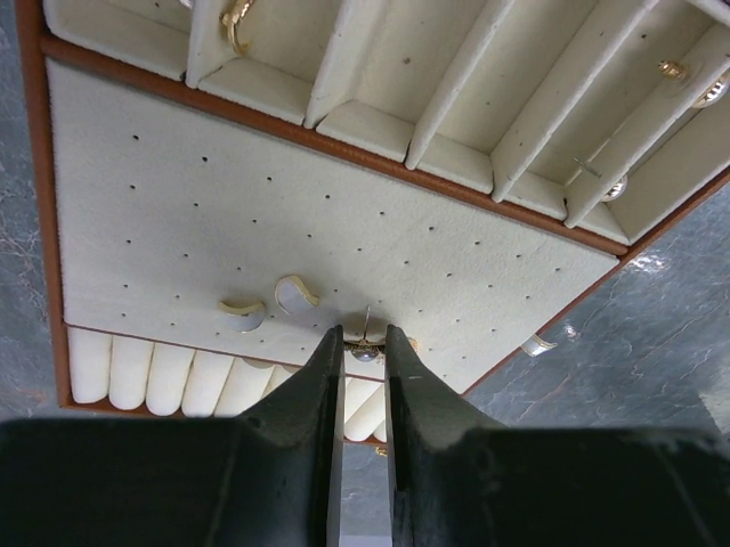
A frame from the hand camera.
<question>Depth-wise, the spot at (615, 446) or the spot at (574, 178): which comes first?</question>
<answer>The spot at (615, 446), by the look of it.</answer>
<question>How much more distant than the spot at (276, 290) is the spot at (503, 373)? No need to be exact.</question>
<answer>I'd say 10 cm.</answer>
<question>Which is further off, the spot at (31, 381) or the spot at (97, 332)?</question>
<answer>The spot at (31, 381), I'd say.</answer>
<question>What's the distance between the spot at (503, 373) and the spot at (689, 42)? No need to be exact.</question>
<answer>Close to 16 cm.</answer>
<question>The spot at (31, 381) to the spot at (615, 446), how far? No need to be exact.</question>
<answer>They're about 25 cm apart.</answer>
